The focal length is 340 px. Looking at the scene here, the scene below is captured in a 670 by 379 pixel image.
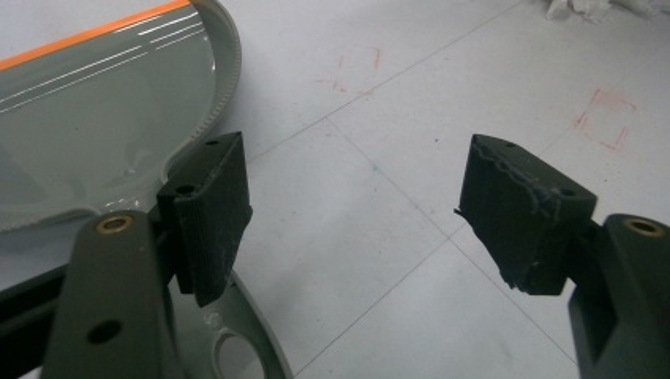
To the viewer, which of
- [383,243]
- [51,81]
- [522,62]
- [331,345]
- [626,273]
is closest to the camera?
[626,273]

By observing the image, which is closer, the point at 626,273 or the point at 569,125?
the point at 626,273

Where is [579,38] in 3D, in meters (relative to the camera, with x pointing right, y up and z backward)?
(0.173, 0.108, -0.242)

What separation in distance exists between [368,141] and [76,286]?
0.150 m

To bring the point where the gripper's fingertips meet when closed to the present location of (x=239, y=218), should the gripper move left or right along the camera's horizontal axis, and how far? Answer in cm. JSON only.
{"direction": "left", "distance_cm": 3.3}

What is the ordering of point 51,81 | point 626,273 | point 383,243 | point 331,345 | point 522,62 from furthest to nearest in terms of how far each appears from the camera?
1. point 522,62
2. point 51,81
3. point 383,243
4. point 331,345
5. point 626,273

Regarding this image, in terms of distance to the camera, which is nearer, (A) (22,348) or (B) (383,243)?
(A) (22,348)

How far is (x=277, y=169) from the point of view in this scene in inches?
6.96

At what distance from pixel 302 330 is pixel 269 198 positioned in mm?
64

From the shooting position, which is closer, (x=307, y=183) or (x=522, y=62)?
(x=307, y=183)

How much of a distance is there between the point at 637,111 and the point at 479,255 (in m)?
0.151

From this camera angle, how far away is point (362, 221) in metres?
0.165

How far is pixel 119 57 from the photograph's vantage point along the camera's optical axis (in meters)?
0.206

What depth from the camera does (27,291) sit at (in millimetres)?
68

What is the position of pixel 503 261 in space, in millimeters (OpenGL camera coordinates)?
(45, -19, -91)

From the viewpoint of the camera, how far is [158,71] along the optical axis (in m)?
0.204

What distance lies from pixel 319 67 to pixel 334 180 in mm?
83

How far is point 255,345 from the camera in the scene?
11.0cm

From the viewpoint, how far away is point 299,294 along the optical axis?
0.147 m

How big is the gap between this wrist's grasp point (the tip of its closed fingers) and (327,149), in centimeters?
7.9

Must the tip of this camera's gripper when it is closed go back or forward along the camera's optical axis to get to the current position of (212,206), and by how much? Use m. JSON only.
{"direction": "back", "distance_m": 0.027}

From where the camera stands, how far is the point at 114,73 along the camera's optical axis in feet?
0.658

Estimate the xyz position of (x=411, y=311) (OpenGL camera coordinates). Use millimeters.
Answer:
(32, -52, -146)

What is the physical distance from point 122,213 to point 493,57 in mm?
234

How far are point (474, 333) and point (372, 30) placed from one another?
0.196 m

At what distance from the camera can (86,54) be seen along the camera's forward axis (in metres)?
0.204

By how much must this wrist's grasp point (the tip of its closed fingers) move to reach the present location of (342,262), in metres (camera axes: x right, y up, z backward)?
(-0.002, -0.038, -0.047)
